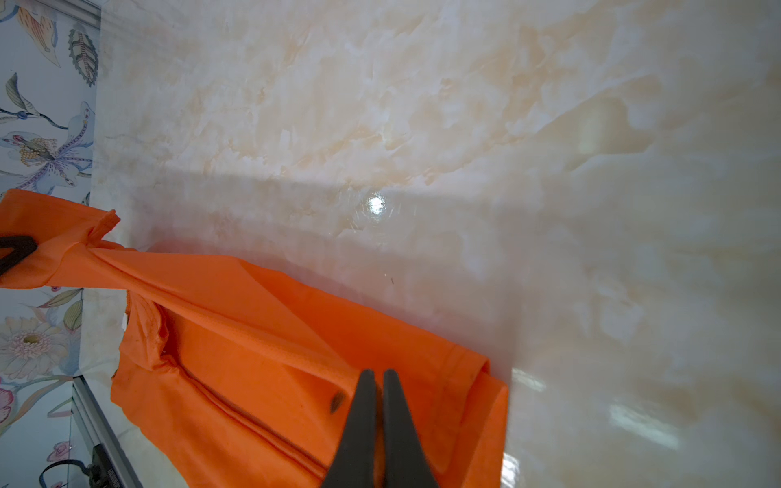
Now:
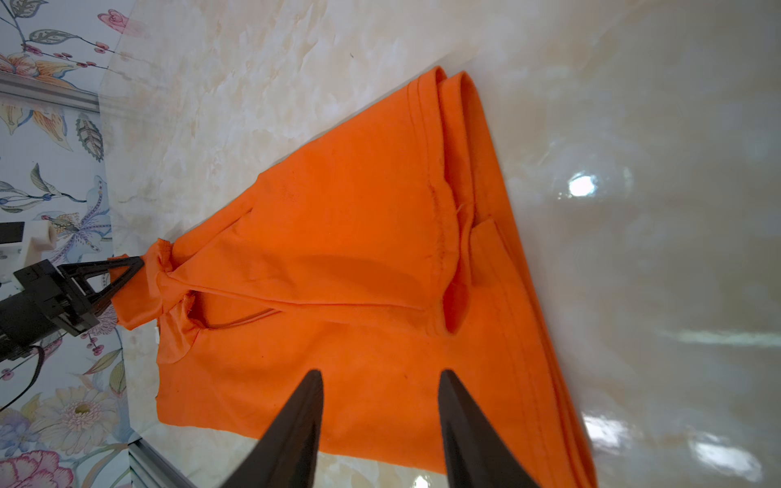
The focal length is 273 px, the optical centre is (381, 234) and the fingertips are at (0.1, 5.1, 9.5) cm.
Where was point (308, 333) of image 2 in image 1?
[277, 473]
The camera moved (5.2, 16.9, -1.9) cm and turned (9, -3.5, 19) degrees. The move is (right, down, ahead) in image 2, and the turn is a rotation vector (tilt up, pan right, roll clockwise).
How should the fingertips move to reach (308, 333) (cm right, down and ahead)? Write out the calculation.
Same point in image 1: (277, 473)
Lens distortion: small
Corrected for the turn = (277, 473) rotated by (-9, 3.5, -19) degrees = (383, 580)
Parallax in y = 580 − 333 = 247 px
Pixels from centre = 580 − 234 = 346 px
Depth = (focal length × move down − pixels from centre × move ahead) ÷ parallax = (273 × 16.9 − 346 × (-1.9)) ÷ 247 = (4613.7 − (-657.4)) ÷ 247 = 5271.1 ÷ 247 = 21.3 cm
Right of the camera ≈ -5.7 cm
Down from the camera ≈ 7.2 cm
From the fingertips = (right, down, depth) − fingertips = (-5.7, 7.2, 21.3) − (0.1, 5.1, 9.5) = (-5.8, 2.1, 11.8) cm
Between the fingers? no
